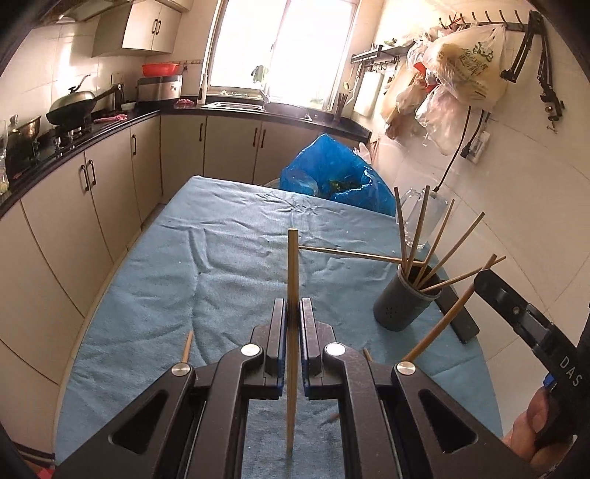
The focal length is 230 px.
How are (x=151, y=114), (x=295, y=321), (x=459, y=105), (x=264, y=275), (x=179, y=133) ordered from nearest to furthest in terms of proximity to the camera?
(x=295, y=321) < (x=264, y=275) < (x=459, y=105) < (x=151, y=114) < (x=179, y=133)

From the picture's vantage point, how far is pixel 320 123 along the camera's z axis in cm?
136.2

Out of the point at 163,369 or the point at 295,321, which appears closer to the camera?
the point at 295,321

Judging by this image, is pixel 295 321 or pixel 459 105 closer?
pixel 295 321

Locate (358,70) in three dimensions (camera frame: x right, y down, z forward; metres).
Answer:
(0.508, -1.361, 1.310)

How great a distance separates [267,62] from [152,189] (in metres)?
1.424

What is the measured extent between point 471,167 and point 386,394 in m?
0.778

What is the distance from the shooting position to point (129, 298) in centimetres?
26.2

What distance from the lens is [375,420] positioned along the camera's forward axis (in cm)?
4.4

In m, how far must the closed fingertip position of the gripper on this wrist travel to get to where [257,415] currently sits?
0.176

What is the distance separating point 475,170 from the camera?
0.511m

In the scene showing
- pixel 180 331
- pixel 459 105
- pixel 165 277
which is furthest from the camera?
pixel 459 105

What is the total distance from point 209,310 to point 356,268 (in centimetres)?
28.4

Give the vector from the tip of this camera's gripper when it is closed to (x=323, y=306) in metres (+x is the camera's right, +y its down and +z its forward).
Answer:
(0.049, 0.060, 0.217)

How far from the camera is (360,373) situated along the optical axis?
0.064 meters

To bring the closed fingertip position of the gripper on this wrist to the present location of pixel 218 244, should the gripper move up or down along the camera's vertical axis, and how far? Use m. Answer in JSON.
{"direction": "up", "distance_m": 0.039}

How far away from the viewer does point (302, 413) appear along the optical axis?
21.4cm

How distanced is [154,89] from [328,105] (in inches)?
56.02

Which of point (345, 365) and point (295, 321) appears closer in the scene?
point (345, 365)

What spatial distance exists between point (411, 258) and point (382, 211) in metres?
0.544

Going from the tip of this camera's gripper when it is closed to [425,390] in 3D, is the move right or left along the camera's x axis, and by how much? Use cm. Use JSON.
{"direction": "right", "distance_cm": 4.2}

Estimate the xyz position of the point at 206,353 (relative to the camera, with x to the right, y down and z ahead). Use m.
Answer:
(-0.107, 0.133, 0.245)

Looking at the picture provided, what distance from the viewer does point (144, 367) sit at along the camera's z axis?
0.201m

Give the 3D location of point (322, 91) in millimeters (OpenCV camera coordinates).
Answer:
(260, -1373, 1649)

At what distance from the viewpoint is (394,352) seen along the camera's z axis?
303mm

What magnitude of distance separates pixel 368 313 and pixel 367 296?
3.7 centimetres

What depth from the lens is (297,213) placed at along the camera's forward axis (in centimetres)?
53.9
